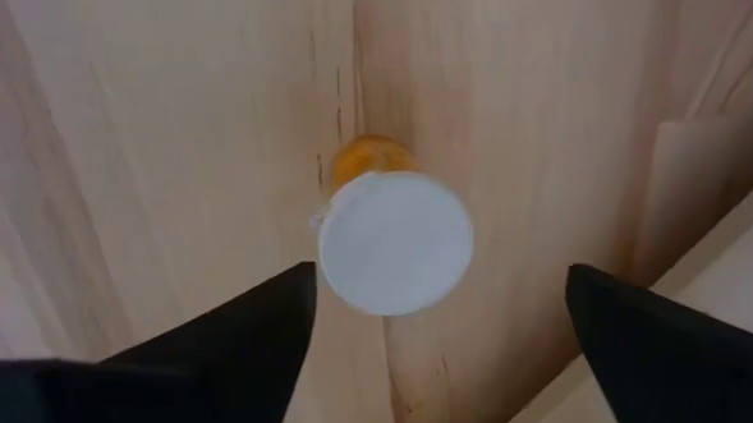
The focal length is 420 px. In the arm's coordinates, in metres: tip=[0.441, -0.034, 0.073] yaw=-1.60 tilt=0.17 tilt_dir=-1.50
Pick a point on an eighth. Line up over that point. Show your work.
Eighth: pixel (394, 240)
Spot straight below the gripper: (440, 266)
Error right in the image: about -0.013 m
Error up in the image: about 0.009 m
Image right, in the arm's axes = (cos(yaw), sin(yaw)) = (cos(-1.60), sin(-1.60)) = (-0.029, -1.000)
Image up, in the arm's axes = (-sin(yaw), cos(yaw)) = (1.000, -0.029)
Move = error right * image right + error up * image up = -0.013 * (-0.029, -1.000) + 0.009 * (1.000, -0.029) = (0.009, 0.013) m
Goal = tip + move = (0.441, -0.034) + (0.009, 0.013) = (0.450, -0.021) m
Length of the move = sqrt(0.009^2 + 0.013^2) = 0.016 m
Lined up before the move (within 0.02 m)? 0.016 < 0.02, so yes
